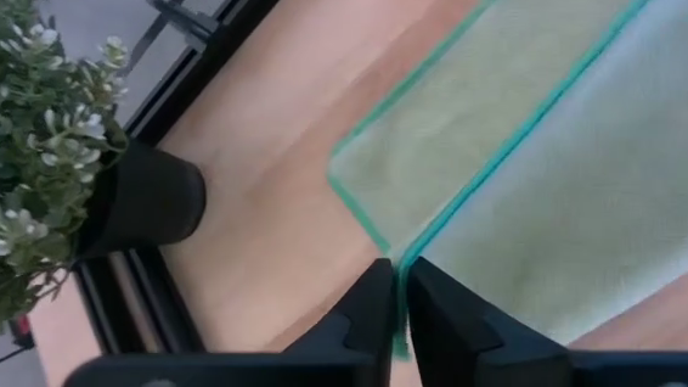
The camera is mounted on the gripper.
From the camera's viewpoint, the farther of the point at (106, 340) and the point at (90, 124) is the point at (106, 340).
Of the point at (159, 301) and the point at (368, 307), the one nearer the lens is the point at (368, 307).
The actual distance between the point at (112, 321) and the point at (265, 240) is close to 14.4 cm.
From where the picture was taken, the point at (548, 177) is about 18.3 cm away.
The distance from the point at (90, 124) to the point at (368, 307) is 15.5 cm.
Between the point at (548, 177) and the point at (159, 301), the distance is 26.7 cm.
The camera depth at the point at (265, 240) is 27.1 cm.
